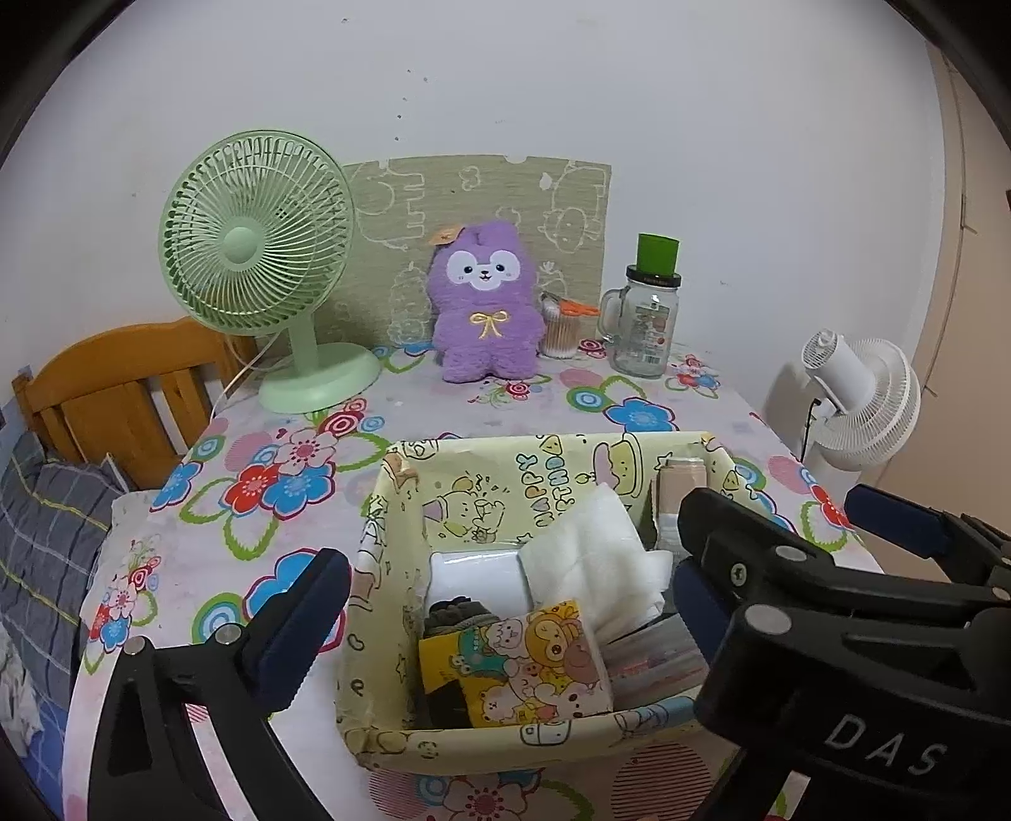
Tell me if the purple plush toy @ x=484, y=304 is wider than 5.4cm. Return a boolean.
True
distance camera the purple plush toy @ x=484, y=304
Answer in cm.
The camera is 43.1cm from the purple plush toy @ x=484, y=304.
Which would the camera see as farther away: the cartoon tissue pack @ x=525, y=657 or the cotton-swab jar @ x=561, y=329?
That would be the cotton-swab jar.
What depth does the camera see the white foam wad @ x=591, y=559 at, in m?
Looks like 0.174m.
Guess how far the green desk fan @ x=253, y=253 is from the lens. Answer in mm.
Estimated at 262mm.
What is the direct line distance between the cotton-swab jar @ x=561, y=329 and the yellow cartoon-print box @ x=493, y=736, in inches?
Roughly 18.9in in a straight line.
